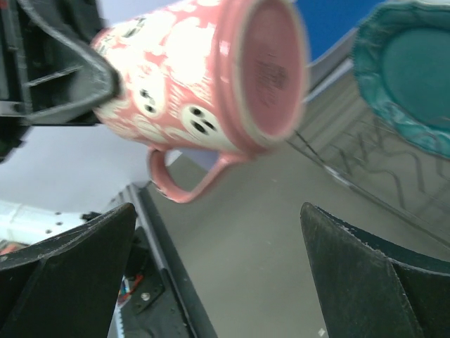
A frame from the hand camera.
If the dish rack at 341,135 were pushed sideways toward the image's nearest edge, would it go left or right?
right
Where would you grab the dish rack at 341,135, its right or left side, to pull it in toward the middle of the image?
left
